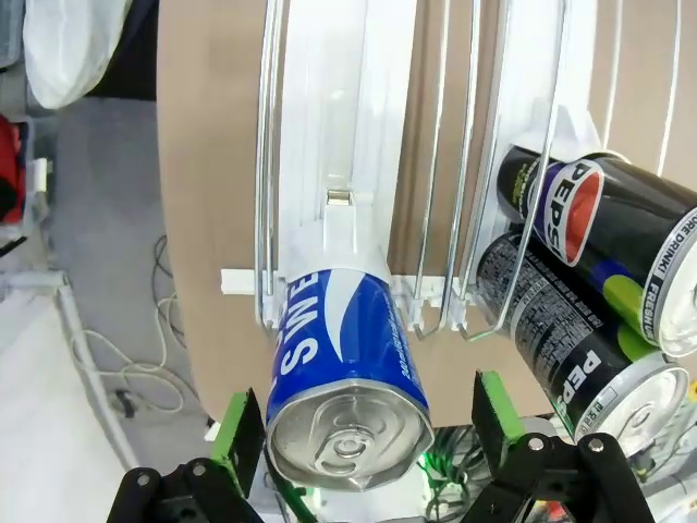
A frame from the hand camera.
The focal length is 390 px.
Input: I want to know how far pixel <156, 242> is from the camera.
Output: 117 centimeters
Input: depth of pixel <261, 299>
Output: 24 centimeters
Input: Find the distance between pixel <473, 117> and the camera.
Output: 20 centimeters
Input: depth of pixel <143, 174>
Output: 107 centimeters
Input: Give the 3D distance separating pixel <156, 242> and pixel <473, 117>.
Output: 120 centimeters
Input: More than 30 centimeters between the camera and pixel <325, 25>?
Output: nope
